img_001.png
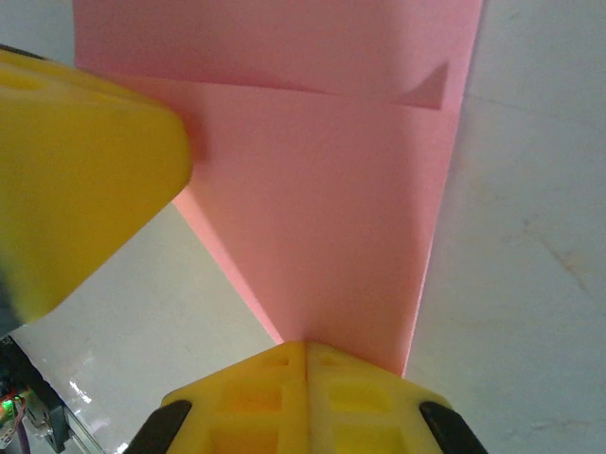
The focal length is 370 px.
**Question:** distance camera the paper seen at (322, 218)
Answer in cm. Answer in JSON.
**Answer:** {"result_cm": 7.7}

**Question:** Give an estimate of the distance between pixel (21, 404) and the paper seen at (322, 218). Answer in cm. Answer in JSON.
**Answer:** {"result_cm": 39.1}

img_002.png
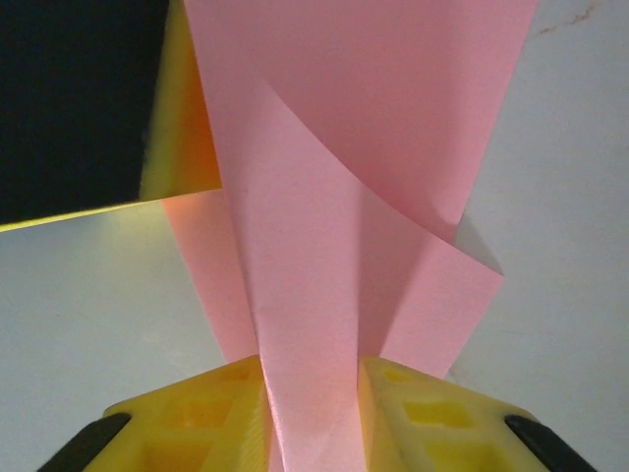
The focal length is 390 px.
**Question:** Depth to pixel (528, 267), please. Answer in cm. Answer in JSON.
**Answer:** {"result_cm": 9.9}

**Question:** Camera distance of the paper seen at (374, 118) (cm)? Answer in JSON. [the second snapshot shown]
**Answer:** {"result_cm": 10.8}

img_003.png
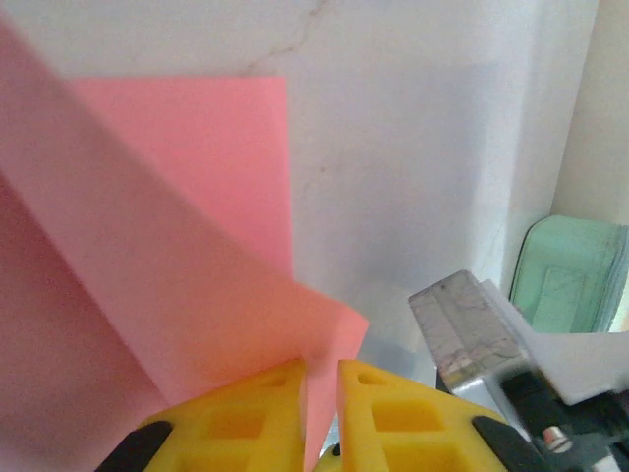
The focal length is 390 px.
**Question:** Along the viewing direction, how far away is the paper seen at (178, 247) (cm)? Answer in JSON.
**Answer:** {"result_cm": 8.5}

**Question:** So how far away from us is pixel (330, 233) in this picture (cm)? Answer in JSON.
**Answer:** {"result_cm": 13.5}

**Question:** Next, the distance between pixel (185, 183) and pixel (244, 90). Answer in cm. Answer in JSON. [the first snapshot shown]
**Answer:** {"result_cm": 2.3}

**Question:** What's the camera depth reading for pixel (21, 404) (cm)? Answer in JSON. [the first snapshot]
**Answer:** {"result_cm": 32.8}

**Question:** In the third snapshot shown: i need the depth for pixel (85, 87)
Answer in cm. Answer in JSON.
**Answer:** {"result_cm": 6.7}

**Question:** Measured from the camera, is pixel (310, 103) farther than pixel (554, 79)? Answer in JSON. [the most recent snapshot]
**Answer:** {"result": false}

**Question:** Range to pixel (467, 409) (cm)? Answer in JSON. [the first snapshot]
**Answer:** {"result_cm": 7.2}

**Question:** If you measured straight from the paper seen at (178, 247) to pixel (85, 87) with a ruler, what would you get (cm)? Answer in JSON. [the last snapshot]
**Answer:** {"result_cm": 3.5}

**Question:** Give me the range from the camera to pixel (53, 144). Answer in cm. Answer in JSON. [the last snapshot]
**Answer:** {"result_cm": 6.5}

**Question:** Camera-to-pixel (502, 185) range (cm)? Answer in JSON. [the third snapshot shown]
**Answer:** {"result_cm": 29.7}

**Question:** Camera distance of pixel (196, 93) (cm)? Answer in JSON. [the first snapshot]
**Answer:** {"result_cm": 8.6}

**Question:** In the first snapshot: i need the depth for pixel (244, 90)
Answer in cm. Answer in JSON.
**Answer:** {"result_cm": 7.8}

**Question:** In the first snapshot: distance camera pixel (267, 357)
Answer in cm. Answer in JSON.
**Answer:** {"result_cm": 8.0}

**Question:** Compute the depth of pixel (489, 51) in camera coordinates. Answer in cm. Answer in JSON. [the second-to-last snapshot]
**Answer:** {"result_cm": 10.3}

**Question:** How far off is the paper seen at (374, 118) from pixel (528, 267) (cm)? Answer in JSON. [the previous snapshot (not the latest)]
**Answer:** {"result_cm": 5.7}

